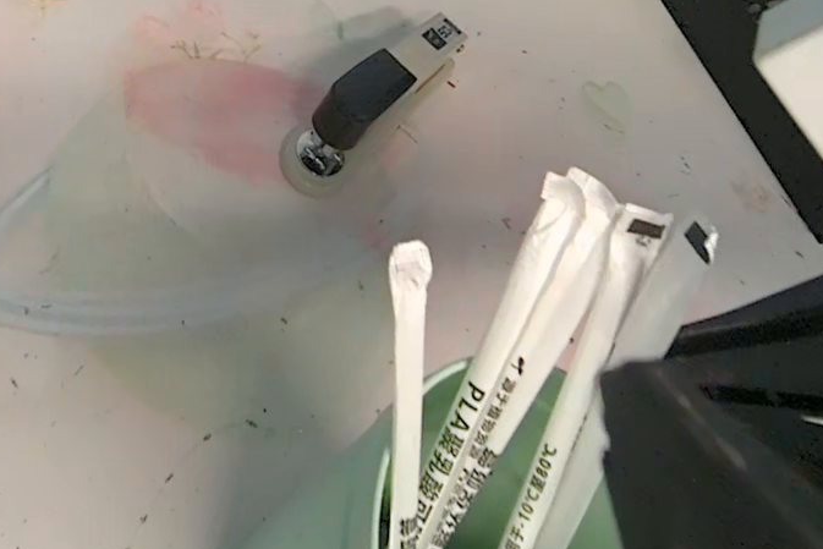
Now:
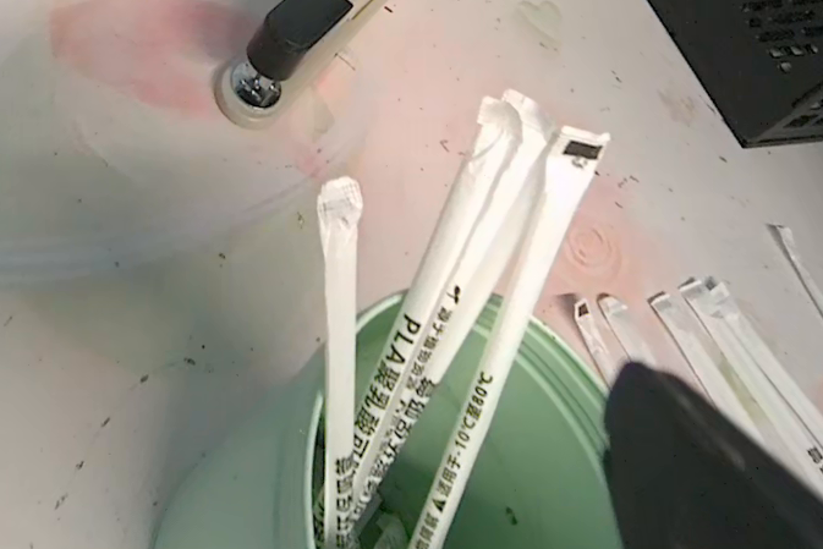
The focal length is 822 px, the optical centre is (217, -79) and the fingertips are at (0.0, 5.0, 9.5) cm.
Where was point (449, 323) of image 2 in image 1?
[513, 393]
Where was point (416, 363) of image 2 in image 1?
[479, 432]
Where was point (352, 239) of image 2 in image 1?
[420, 302]
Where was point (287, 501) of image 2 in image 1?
out of view
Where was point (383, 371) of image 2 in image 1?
[447, 436]
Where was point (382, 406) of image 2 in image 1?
[445, 472]
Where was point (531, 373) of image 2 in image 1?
[593, 449]
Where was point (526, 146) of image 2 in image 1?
[590, 222]
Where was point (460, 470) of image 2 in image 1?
[523, 542]
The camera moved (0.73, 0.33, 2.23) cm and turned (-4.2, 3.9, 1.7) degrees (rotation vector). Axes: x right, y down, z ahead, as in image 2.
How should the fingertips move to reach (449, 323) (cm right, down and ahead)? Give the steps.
Same point in image 1: (513, 393)
Lens distortion: small, but non-square pixels can throw off triangulation
Depth: about 23.0 cm
Right of the camera: about 6.5 cm
Down from the camera: about 10.5 cm
Offset = (right, down, depth) - fingertips = (6.5, 10.5, 23.0) - (0.0, 5.0, 9.5) = (6.5, 5.5, 13.5) cm
Is that point where the fingertips would close? no
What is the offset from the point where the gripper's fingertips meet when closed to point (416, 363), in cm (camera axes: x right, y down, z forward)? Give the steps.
Same point in image 1: (479, 432)
Lens distortion: small, but non-square pixels can throw off triangulation
Depth: about 22.9 cm
Right of the camera: about 5.6 cm
Down from the camera: about 11.5 cm
Offset = (right, down, depth) - fingertips = (5.6, 11.5, 22.9) - (0.0, 5.0, 9.5) = (5.6, 6.5, 13.4) cm
Is that point where the fingertips would close? no
